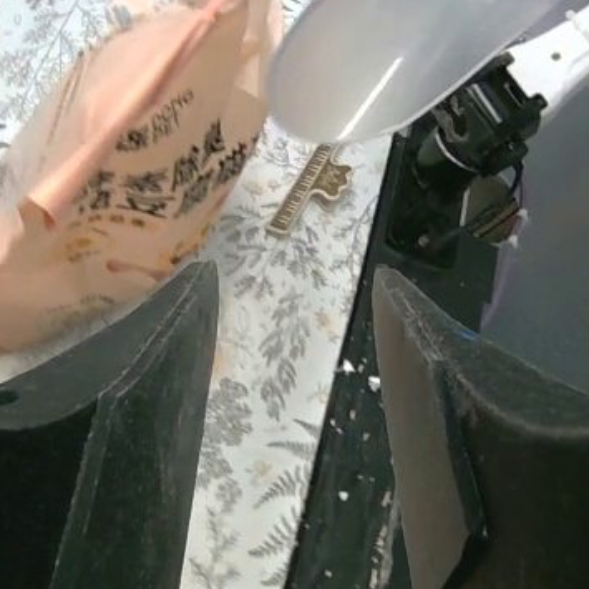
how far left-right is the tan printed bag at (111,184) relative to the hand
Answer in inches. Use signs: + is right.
-3.6
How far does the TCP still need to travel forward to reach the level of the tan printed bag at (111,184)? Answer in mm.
130
